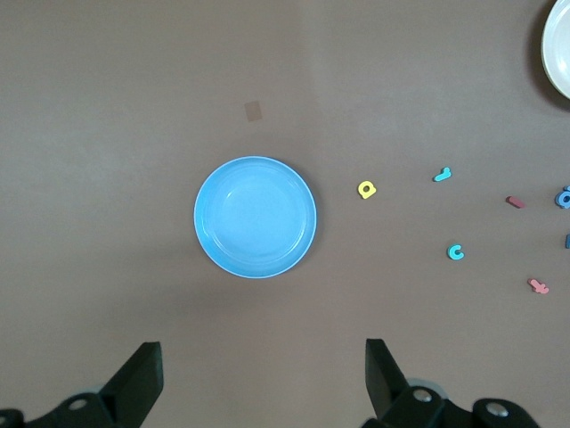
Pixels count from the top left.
Estimate the distance between the camera and the spot at (165, 371). (Unit: inches)
Roughly 24.4 in.
From the camera, how far is the spot at (455, 386) (inches)?
Roughly 23.5 in.
Could you tell me how far apart the spot at (455, 386) and the spot at (165, 371) really are (inches)?
Roughly 20.3 in.
Tell me the distance from the camera to the spot at (213, 413). (Unit: inches)
Roughly 24.7 in.
depth of the spot at (256, 395)
(Unit: inches)
Roughly 24.3 in.
